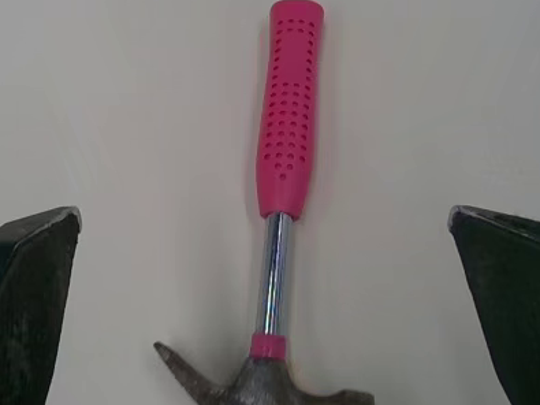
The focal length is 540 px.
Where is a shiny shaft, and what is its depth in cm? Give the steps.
Position in the image: (278, 229)
Edge pixels: (269, 333), (279, 213)
Size in the image = √((279 - 269)² + (333 - 213)²) = 120 px
Physical size ≈ 4.4 cm
Depth = focal length × physical size / size in the image = 540 × 4.4 / 120 = 19.8 cm
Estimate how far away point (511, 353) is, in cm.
8.2
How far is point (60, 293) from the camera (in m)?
0.089
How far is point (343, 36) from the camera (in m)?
0.245
